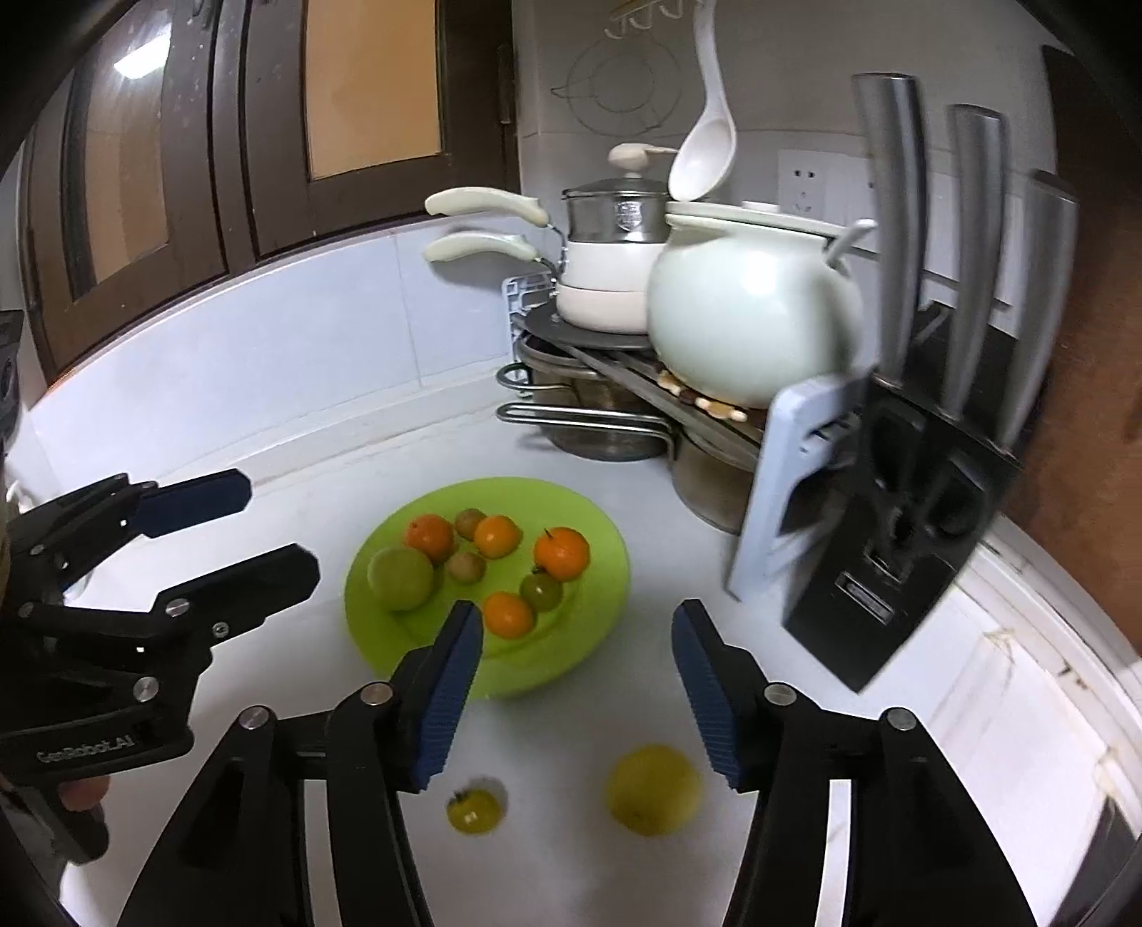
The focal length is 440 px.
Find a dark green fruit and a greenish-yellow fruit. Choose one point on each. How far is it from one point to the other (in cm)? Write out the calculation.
Dark green fruit: at (541, 590), depth ≈ 29.7 cm
Greenish-yellow fruit: at (398, 574), depth ≈ 28.7 cm
Offset in the image plane ≈ 10.1 cm
Depth offset = 29.7 − 28.7 = 1.0 cm
Distance = √(offset in the image plane² + depth offset²) = √(10.1² + 1.0²) = 10.1 cm
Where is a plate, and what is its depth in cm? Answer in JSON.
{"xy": [564, 635], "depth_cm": 28.1}
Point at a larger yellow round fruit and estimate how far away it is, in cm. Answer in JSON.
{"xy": [652, 786], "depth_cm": 17.2}
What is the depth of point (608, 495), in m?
0.418
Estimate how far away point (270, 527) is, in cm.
39.3
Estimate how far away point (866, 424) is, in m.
0.176
